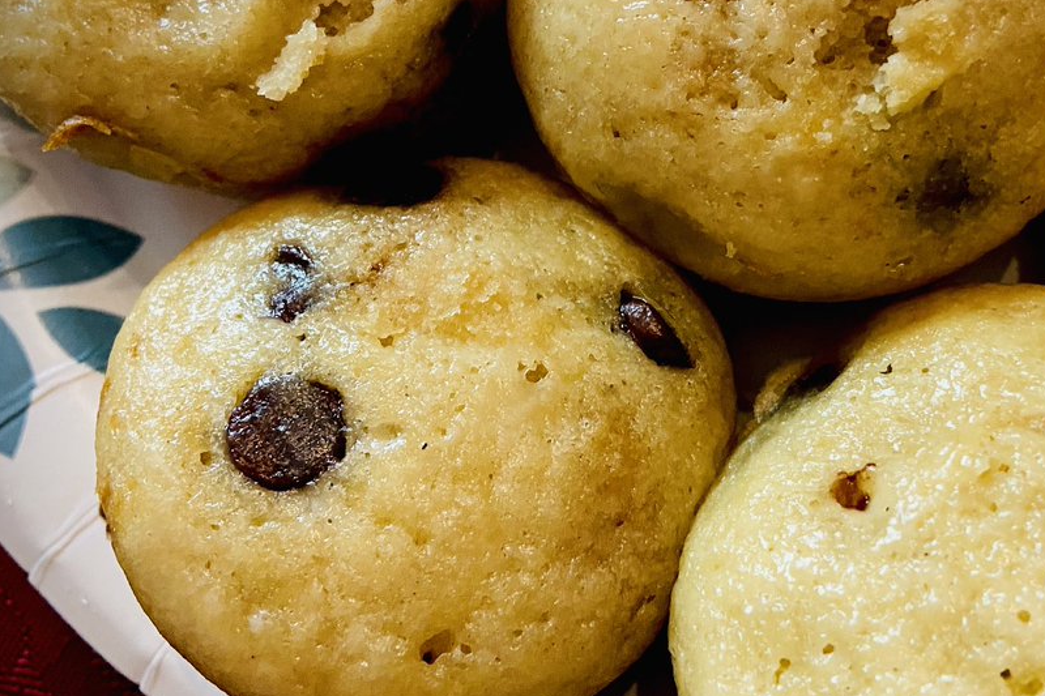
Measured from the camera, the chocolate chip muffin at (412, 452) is 11 centimeters away.
